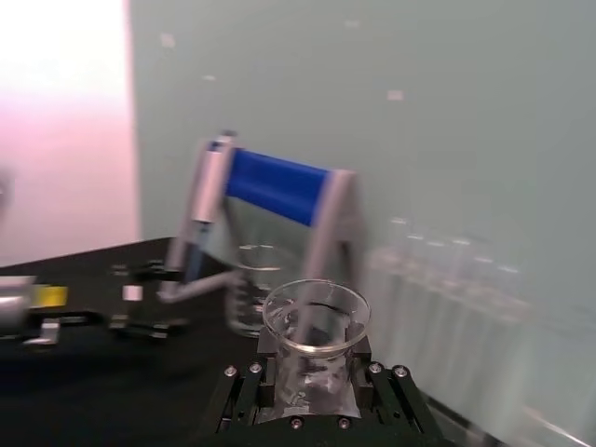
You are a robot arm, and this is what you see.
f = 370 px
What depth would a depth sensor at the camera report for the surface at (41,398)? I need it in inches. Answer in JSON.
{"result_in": 16.0}

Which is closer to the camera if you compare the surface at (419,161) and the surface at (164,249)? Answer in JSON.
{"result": "surface at (419,161)"}

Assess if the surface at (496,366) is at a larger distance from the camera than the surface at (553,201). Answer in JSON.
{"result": true}

